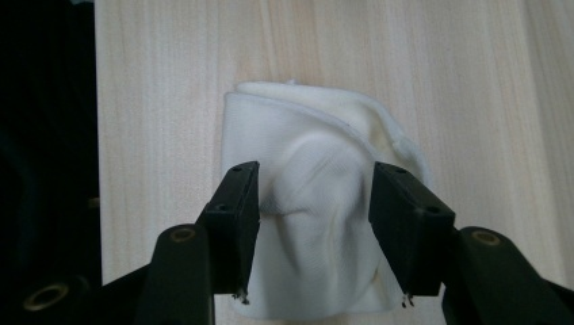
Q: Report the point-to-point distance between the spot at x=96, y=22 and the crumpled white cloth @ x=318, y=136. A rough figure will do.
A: 0.13 m or so.
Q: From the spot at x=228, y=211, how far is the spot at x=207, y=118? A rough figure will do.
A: I'd say 0.08 m.
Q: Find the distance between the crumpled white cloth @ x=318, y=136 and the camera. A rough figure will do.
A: Estimated at 0.09 m.
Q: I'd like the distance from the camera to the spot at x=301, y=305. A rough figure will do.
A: It's roughly 0.09 m from the lens.
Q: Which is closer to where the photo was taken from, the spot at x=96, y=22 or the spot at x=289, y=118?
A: The spot at x=289, y=118 is nearer the lens.
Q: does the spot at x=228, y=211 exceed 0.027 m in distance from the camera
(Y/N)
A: Y
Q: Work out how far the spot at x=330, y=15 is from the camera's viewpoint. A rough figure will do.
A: About 0.14 m.
